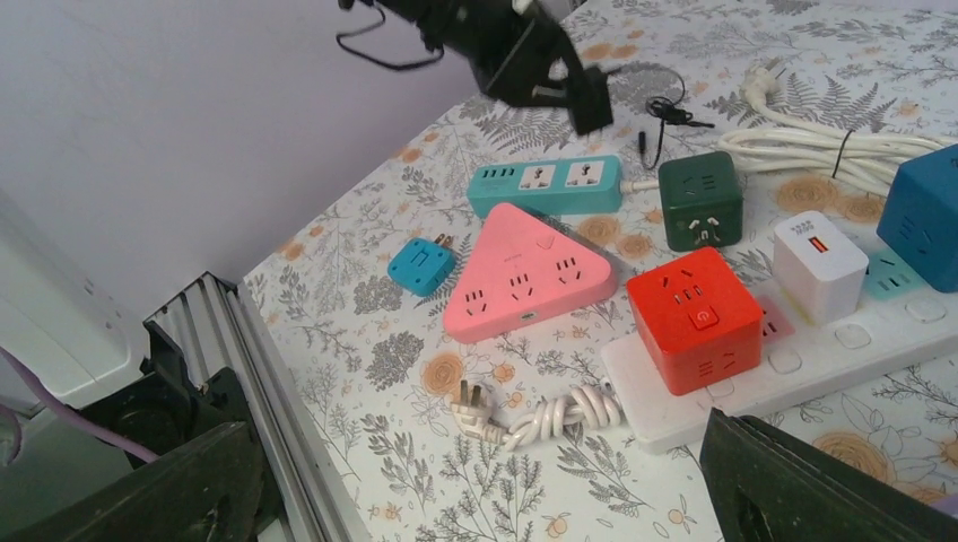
To swap the places of the dark green cube at (699, 191) and the pink triangular power strip, which way in the image must the dark green cube at (699, 191) move, left or right?
A: left
B: right
Answer: A: left
Tap the pink triangular power strip on its left side, camera view. Does the pink triangular power strip end up closer or farther, relative to the plug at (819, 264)?
A: farther
B: closer
Answer: B: closer
Is it true that the plug is anywhere but the right half of the image?
A: no
B: yes
Answer: A: no
When rendering a z-buffer whose values increase with distance from the camera, which has the larger value, the pink triangular power strip or the plug?
A: the pink triangular power strip
B: the plug
Answer: A: the pink triangular power strip
If depth is the z coordinate along the optical axis, pointing away from the lens, is the depth of the plug lower than that of the pink triangular power strip?
A: yes
B: no
Answer: A: yes
